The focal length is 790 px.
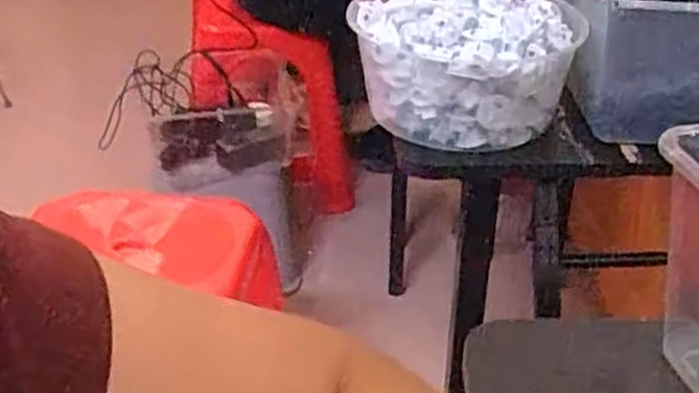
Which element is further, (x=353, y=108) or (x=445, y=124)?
(x=353, y=108)

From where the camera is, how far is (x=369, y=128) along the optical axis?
2.264m

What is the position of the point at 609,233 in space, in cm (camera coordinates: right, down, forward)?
(27.4, 4.0, 81.0)

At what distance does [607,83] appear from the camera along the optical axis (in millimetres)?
732

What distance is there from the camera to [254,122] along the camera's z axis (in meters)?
1.749

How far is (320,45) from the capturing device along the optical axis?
2.001 meters

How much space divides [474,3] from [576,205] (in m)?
0.226

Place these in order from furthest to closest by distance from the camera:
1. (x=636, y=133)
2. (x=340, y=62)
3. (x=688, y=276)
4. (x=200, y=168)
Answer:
(x=340, y=62) → (x=200, y=168) → (x=636, y=133) → (x=688, y=276)

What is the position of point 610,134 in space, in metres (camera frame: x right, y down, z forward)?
(0.270, -0.064, 0.792)

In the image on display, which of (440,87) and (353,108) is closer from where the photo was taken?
(440,87)

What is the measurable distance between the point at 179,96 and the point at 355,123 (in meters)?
0.528

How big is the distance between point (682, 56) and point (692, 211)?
0.823 ft

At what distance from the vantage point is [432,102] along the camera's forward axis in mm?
721

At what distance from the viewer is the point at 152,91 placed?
1.876m

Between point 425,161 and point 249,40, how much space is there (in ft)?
4.634

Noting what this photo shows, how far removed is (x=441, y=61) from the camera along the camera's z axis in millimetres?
689

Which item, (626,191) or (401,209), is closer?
(626,191)

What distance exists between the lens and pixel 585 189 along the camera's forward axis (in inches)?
29.77

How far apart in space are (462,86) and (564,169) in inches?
5.41

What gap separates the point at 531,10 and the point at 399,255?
1523 millimetres

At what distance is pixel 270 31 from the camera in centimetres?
202.7

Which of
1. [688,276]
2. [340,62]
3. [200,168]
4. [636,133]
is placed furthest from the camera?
[340,62]

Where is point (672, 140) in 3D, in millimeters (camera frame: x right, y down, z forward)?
(175, -30, 413)
